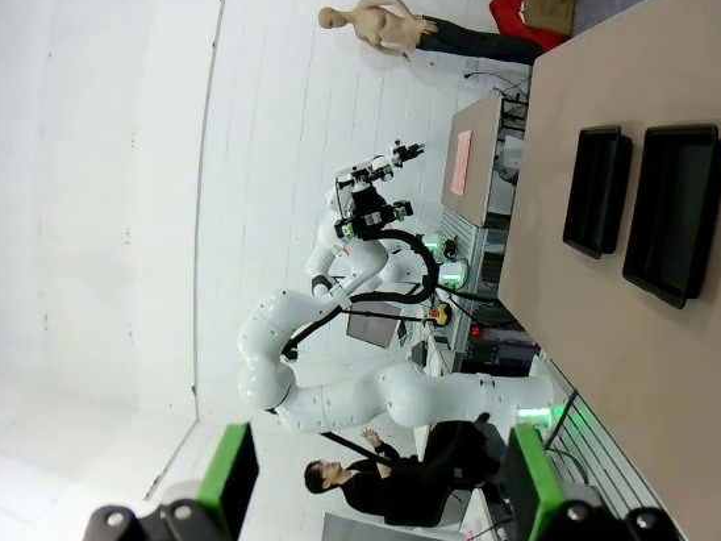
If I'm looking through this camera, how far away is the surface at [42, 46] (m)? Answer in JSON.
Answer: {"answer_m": 3.071}
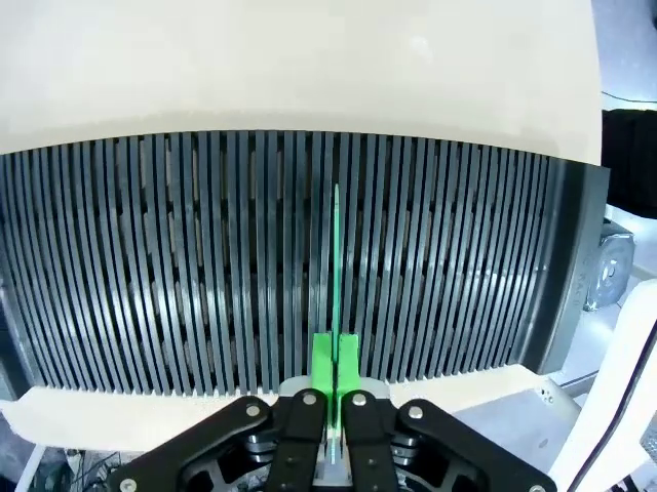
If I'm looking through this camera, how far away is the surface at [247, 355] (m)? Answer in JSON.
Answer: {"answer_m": 0.235}
